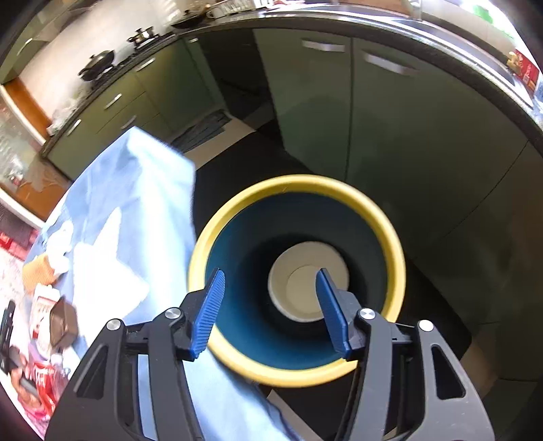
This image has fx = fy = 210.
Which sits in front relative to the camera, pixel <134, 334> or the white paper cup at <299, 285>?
pixel <134, 334>
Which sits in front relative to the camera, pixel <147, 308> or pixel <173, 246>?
pixel <147, 308>
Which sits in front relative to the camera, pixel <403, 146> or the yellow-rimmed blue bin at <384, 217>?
the yellow-rimmed blue bin at <384, 217>
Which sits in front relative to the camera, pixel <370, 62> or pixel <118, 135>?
pixel <370, 62>
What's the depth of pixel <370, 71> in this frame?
about 332 millimetres
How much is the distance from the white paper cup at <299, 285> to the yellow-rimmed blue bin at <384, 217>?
about 194 millimetres
